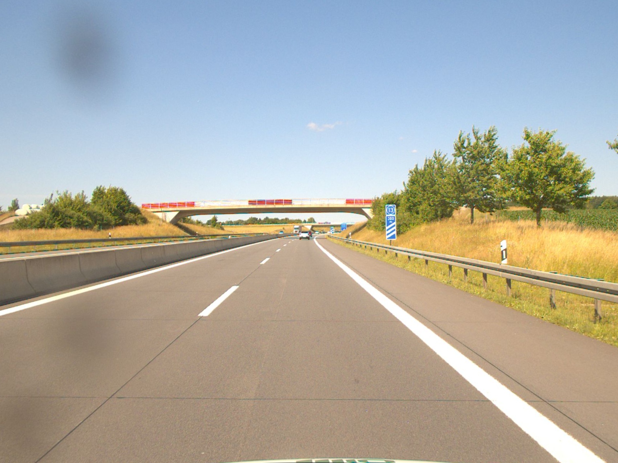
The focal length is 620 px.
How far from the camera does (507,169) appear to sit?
34955mm

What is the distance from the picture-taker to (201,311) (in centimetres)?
1155

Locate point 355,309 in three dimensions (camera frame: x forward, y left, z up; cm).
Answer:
(1201, -89, -144)

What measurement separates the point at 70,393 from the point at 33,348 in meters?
2.52

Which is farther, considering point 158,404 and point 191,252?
point 191,252

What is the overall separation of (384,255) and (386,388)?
2974 cm

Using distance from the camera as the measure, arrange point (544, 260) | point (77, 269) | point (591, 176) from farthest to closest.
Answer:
point (591, 176), point (544, 260), point (77, 269)

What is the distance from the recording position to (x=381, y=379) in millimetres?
6412

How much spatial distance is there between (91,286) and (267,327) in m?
8.45

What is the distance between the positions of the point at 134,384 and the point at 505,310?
8297mm

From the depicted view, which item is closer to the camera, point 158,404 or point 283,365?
point 158,404

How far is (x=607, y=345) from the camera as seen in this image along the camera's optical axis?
27.9ft

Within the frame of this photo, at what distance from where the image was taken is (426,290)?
53.4 feet

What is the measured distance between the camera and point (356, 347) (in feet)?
26.8

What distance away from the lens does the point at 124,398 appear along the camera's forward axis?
18.6 ft

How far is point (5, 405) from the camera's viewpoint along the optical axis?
5.42 m

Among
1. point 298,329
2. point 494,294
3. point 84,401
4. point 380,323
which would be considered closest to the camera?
point 84,401

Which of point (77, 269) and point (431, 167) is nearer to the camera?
point (77, 269)

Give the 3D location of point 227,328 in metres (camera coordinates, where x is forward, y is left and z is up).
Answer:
(9.85, 1.28, -1.45)

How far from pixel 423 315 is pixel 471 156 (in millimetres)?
39137

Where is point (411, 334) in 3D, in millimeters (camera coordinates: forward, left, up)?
(9347, -1537, -1476)

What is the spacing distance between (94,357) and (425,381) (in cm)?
389

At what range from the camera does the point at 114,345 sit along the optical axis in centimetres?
817
